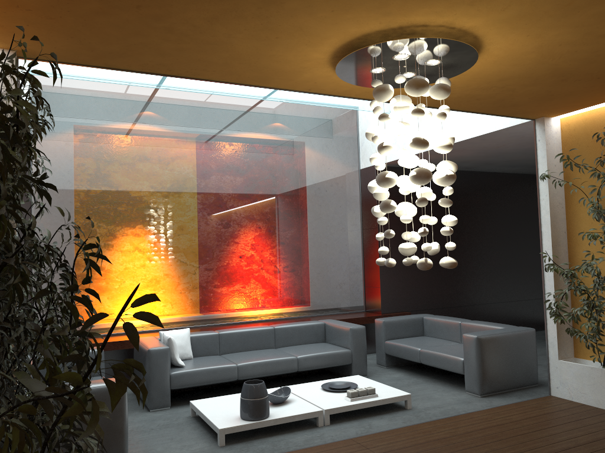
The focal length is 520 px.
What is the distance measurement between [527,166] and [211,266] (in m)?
5.69

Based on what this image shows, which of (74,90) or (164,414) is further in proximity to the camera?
(74,90)

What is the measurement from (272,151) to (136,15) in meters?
5.25

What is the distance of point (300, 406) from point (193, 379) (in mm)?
1357

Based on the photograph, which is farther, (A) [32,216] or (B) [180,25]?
(B) [180,25]

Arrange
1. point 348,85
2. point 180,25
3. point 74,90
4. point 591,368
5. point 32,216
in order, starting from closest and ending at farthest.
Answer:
point 32,216, point 180,25, point 348,85, point 591,368, point 74,90

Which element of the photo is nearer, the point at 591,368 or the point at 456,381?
the point at 591,368

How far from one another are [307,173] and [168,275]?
108 inches

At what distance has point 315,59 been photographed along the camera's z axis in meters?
3.76

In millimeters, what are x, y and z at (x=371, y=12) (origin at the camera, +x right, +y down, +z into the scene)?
(402, -1251, 3060)

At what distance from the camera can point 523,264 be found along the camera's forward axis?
985 centimetres

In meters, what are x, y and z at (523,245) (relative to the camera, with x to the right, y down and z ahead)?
(4.17, 0.35, 9.88)

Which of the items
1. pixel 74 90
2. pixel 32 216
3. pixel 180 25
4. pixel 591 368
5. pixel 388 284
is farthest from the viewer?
pixel 388 284

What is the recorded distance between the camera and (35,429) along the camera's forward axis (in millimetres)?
861

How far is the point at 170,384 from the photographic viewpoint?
18.4ft

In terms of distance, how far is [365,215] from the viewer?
8.78m

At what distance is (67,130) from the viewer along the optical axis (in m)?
6.93

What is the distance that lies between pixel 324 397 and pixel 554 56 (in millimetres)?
3692

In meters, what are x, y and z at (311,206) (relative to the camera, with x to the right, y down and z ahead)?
(0.15, -0.33, 8.48)

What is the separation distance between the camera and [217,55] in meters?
3.63

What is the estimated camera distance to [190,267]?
754 cm

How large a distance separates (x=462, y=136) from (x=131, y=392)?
5.22 metres

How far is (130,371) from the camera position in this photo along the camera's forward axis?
927 millimetres
